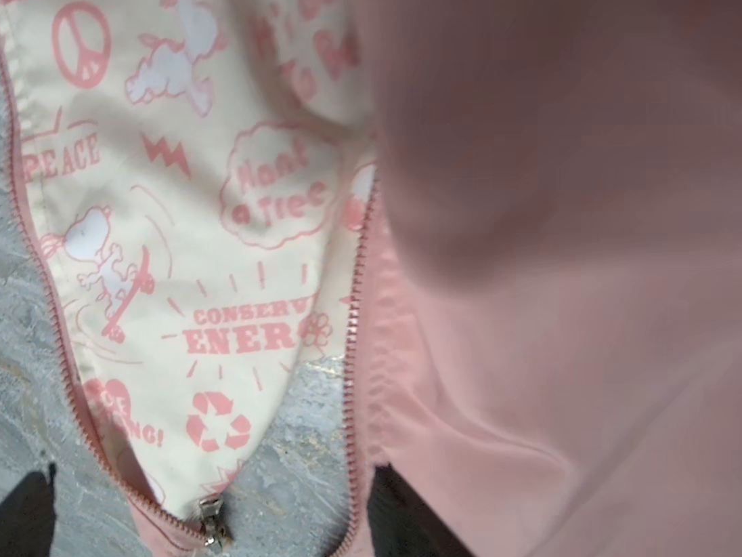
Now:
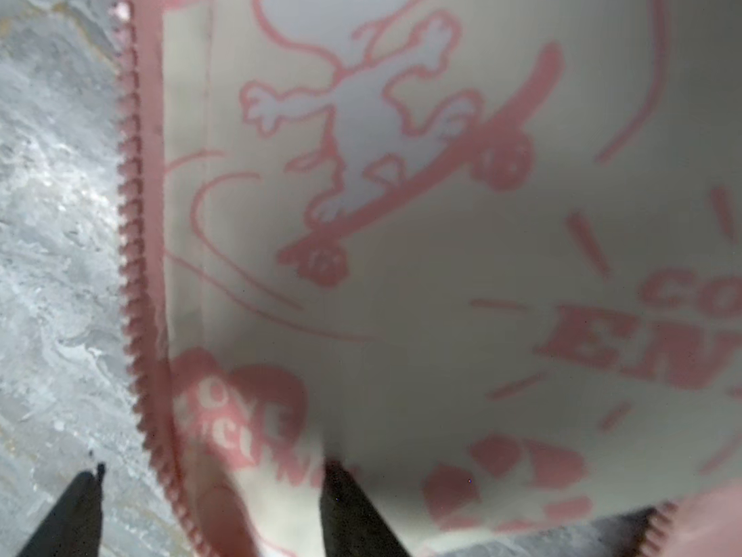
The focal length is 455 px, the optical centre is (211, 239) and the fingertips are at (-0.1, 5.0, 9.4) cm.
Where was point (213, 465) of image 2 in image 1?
[119, 437]
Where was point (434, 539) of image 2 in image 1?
[211, 459]
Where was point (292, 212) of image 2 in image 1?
[101, 315]
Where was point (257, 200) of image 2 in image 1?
[92, 314]
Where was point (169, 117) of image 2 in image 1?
[59, 290]
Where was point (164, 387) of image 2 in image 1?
[82, 398]
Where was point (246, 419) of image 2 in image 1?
[119, 409]
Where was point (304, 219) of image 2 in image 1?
[105, 317]
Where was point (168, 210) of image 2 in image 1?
[67, 323]
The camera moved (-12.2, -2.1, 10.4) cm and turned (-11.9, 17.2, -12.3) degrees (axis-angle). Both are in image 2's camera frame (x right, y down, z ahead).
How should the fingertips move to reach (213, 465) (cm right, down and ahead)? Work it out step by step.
Same point in image 1: (119, 437)
Lens distortion: small
Corrected for the turn = (119, 437) rotated by (11.9, -17.2, 12.3) degrees = (-60, 310)
Shift in x = -60 - 213 = -273 px
Pixels from centre = -60 - 211 = -271 px
Depth = (focal length * move right - pixels from centre * move ahead) / shift = (455 * (-12.2) - (-271) * 10.4) / (-273) = (-5551 - (-2818.4)) / (-273) = -2732.6 / (-273) = 10.0 cm
Right of the camera: about 0.1 cm
Down from the camera: about 4.7 cm
From the fingertips = (right, down, depth) - fingertips = (0.1, 4.7, 10.0) - (-0.1, 5.0, 9.4) = (0.2, -0.3, 0.6) cm
Between the fingers? maybe
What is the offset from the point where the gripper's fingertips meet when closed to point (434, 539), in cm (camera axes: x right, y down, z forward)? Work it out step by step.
Same point in image 1: (211, 459)
Lens distortion: small
Corrected for the turn = (211, 459) rotated by (11.9, -17.2, 12.3) degrees = (39, 341)
Shift in x = 39 - 434 = -395 px
Pixels from centre = 39 - 211 = -172 px
Depth = (focal length * move right - pixels from centre * move ahead) / shift = (455 * (-12.2) - (-172) * 10.4) / (-395) = (-5551 - (-1788.8)) / (-395) = -3762.2 / (-395) = 9.5 cm
Right of the camera: about 4.7 cm
Down from the camera: about 5.9 cm
From the fingertips = (right, down, depth) - fingertips = (4.7, 5.9, 9.5) - (-0.1, 5.0, 9.4) = (4.8, 0.9, 0.1) cm
Between the fingers? maybe
